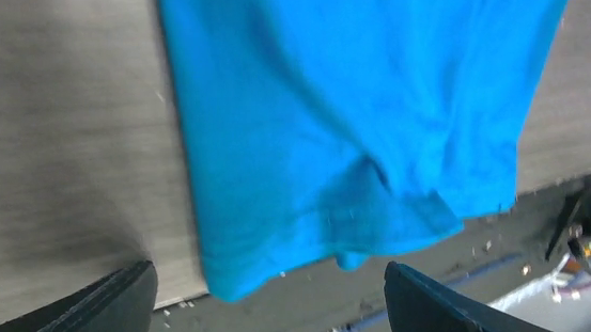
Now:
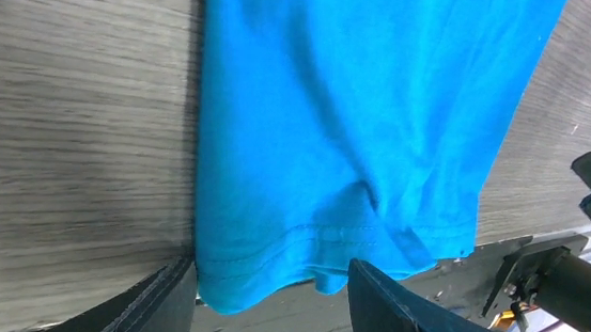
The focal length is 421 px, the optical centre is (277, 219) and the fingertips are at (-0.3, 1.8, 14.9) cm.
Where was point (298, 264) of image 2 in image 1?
[312, 244]
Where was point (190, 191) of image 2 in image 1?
[188, 193]
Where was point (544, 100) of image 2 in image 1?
out of view
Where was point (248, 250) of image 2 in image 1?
[250, 241]
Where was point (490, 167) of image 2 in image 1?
[527, 110]
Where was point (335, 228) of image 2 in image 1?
[344, 209]
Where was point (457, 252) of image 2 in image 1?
[495, 207]
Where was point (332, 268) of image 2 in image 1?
[346, 245]
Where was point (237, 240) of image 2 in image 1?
[237, 235]
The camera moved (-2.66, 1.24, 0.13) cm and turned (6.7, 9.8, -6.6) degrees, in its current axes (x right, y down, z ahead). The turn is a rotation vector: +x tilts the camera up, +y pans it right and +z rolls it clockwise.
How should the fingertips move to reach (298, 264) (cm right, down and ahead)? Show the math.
Same point in image 1: (312, 244)
Lens distortion: small
With the camera's turn undone = (312, 244) rotated by (-6.7, -9.8, 6.6) degrees = (234, 294)
Parallax in x = 234 - 298 = -64 px
Pixels from centre = 234 - 277 = -43 px
Depth = (focal length * move right - pixels from centre * move ahead) / parallax = (421 * (-2.66) - (-43) * 0.13) / (-64) = (-1119.86 - (-5.59)) / (-64) = -1114.27 / (-64) = 17.4 cm
Right of the camera = (x - centre x) * depth / focal length = (298 - 277) * 17.4 / 421 = 0.9 cm
Down from the camera = (y - centre y) * depth / focal length = (264 - 219) * 17.4 / 421 = 1.9 cm
From the fingertips = (right, down, depth) - fingertips = (0.9, 1.9, 17.4) - (-0.3, 1.8, 14.9) = (1.2, 0.1, 2.5) cm
Between the fingers? no
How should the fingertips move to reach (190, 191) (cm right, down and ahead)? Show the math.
Same point in image 1: (188, 193)
Lens distortion: small
With the camera's turn undone = (188, 193) rotated by (-6.7, -9.8, 6.6) degrees = (110, 227)
Parallax in x = 110 - 190 = -80 px
Pixels from centre = 110 - 277 = -167 px
Depth = (focal length * move right - pixels from centre * move ahead) / parallax = (421 * (-2.66) - (-167) * 0.13) / (-80) = (-1119.86 - (-21.71)) / (-80) = -1098.15 / (-80) = 13.7 cm
Right of the camera = (x - centre x) * depth / focal length = (190 - 277) * 13.7 / 421 = -2.8 cm
Down from the camera = (y - centre y) * depth / focal length = (191 - 219) * 13.7 / 421 = -0.9 cm
From the fingertips = (right, down, depth) - fingertips = (-2.8, -0.9, 13.7) - (-0.3, 1.8, 14.9) = (-2.5, -2.7, -1.2) cm
Between the fingers? no
